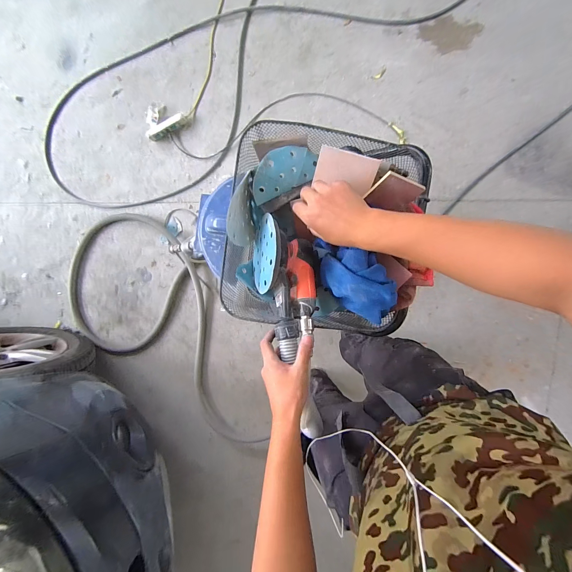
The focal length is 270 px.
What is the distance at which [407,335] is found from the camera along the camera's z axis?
4.146ft

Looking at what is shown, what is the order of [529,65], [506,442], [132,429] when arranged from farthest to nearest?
[529,65]
[132,429]
[506,442]

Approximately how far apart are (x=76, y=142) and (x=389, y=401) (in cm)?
177.0

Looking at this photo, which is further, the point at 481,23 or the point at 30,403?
the point at 481,23

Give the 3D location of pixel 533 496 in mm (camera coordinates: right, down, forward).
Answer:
(190, 161, 207)

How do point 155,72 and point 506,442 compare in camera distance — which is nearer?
point 506,442

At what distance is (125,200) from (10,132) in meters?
0.718

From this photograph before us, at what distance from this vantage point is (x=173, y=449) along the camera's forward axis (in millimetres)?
1460

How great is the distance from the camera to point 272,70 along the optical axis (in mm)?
1265

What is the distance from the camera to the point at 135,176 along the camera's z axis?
4.409 ft

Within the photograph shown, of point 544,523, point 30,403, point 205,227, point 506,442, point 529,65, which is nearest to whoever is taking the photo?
point 544,523

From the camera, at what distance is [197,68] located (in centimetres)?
129.5

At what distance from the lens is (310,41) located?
48.35 inches

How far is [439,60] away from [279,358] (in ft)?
5.072

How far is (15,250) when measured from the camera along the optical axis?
138.2 centimetres

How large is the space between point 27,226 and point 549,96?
8.202 feet

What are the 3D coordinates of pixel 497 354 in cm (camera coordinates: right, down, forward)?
(99.4, 32.2, 126.6)

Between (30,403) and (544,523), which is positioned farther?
(30,403)

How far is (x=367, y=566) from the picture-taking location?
25.6 cm

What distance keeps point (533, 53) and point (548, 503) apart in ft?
5.646

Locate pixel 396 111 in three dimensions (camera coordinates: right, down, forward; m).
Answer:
(0.495, -0.783, 1.214)

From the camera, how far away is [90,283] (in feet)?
4.485

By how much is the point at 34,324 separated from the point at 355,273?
172.4 centimetres
